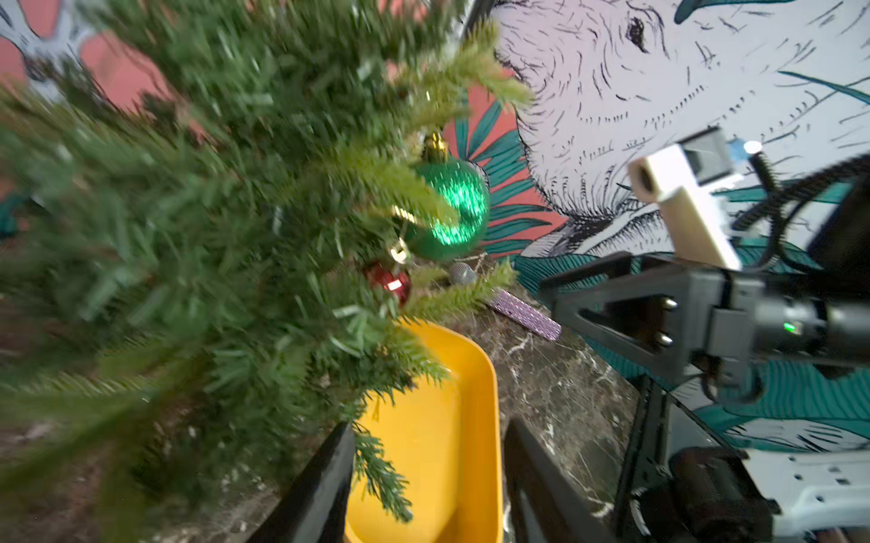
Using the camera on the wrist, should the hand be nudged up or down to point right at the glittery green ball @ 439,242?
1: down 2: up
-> 2
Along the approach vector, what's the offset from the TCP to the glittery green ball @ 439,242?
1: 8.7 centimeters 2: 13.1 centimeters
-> 1
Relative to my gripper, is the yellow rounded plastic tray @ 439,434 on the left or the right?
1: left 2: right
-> 2
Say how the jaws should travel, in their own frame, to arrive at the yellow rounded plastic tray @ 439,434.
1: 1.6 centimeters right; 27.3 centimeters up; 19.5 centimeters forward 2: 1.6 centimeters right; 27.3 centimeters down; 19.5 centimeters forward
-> 2
